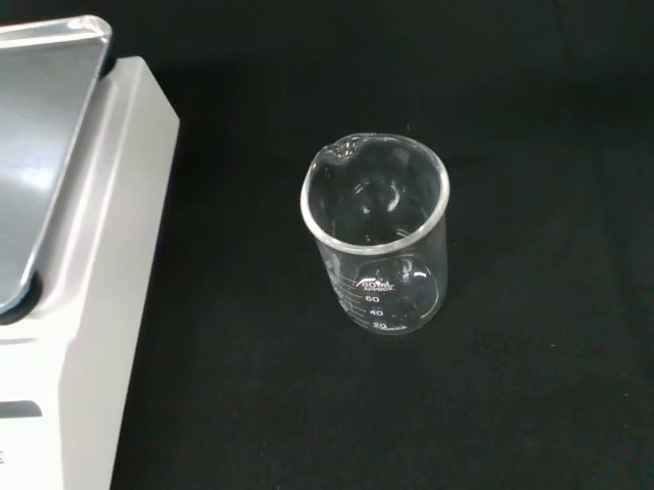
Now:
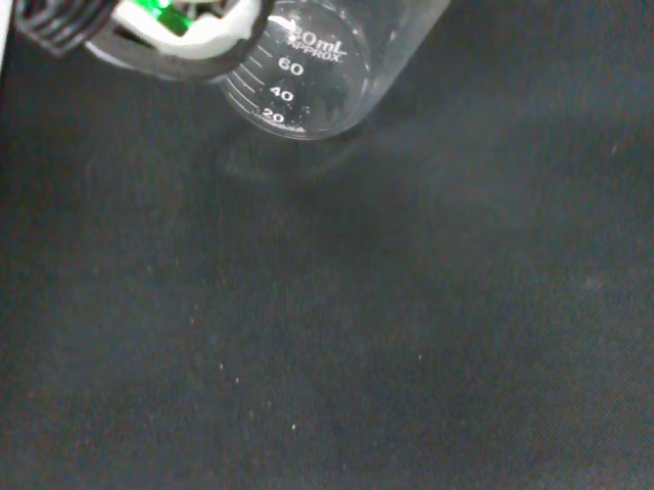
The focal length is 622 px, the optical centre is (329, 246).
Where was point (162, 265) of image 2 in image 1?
[246, 412]
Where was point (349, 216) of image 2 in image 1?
[368, 383]
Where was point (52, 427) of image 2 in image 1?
out of view
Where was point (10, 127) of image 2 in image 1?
[154, 310]
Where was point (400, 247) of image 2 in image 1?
[400, 408]
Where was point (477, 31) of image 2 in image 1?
[463, 251]
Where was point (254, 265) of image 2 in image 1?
[304, 415]
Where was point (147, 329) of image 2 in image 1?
[234, 456]
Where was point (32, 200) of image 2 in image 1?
[166, 362]
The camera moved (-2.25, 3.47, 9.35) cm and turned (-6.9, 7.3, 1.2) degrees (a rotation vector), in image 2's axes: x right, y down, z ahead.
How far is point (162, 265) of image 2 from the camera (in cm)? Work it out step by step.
In image 1: (246, 412)
Lens distortion: small
With the camera's turn undone = (246, 412) rotated by (6.9, -7.3, -1.2) degrees = (169, 339)
Disparity in y = 339 − 265 = 74 px
Pixels from centre = 339 − 246 = 93 px
Depth = (focal length × move down − pixels from centre × move ahead) / disparity = (622 × 3.47 − 93 × 9.35) / 74 = (2158.34 − 869.55) / 74 = 1288.79 / 74 = 17.4 cm
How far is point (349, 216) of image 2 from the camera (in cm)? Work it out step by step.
In image 1: (368, 383)
Lens distortion: small
With the camera's turn undone = (368, 383) rotated by (6.9, -7.3, -1.2) degrees = (291, 306)
Disparity in y = 306 − 216 = 90 px
Pixels from centre = 306 − 246 = 60 px
Depth = (focal length × move down − pixels from centre × move ahead) / disparity = (622 × 3.47 − 60 × 9.35) / 90 = (2158.34 − 561) / 90 = 1597.34 / 90 = 17.7 cm
